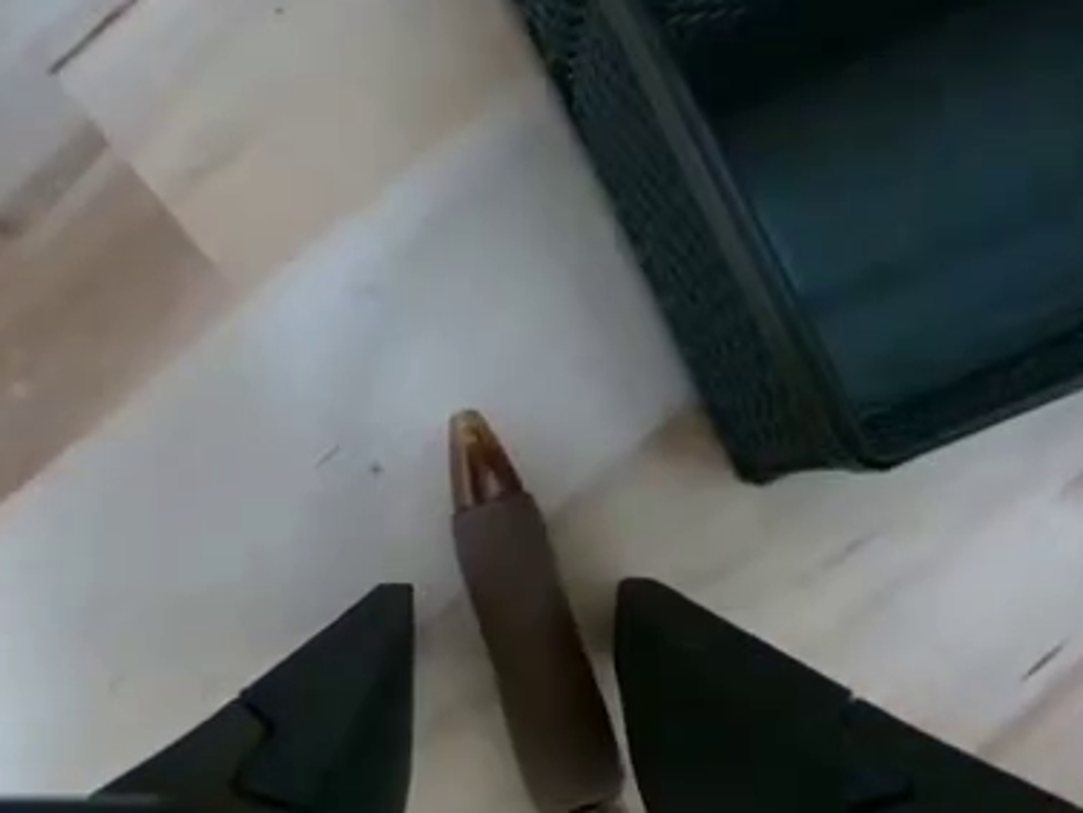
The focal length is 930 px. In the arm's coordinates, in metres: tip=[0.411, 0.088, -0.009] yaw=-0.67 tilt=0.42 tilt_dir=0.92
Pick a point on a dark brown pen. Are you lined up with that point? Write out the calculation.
Dark brown pen: pixel (501, 587)
Spot straight below the gripper: (523, 627)
Offset right in the image ≈ -0.003 m
Offset up in the image ≈ 0.005 m
Image right, in the arm's axes = (cos(yaw), sin(yaw)) = (cos(-0.67), sin(-0.67)) = (0.784, -0.621)
Image up, in the arm's axes = (-sin(yaw), cos(yaw)) = (0.621, 0.784)
Move = offset right * image right + offset up * image up = -0.003 * (0.784, -0.621) + 0.005 * (0.621, 0.784) = (0.001, 0.006) m
Goal = tip + move = (0.411, 0.088) + (0.001, 0.006) = (0.412, 0.094) m
Distance to move = sqrt(0.001^2 + 0.006^2) = 0.006 m
Lined up (within 0.02 m)? 0.006 < 0.02, so yes
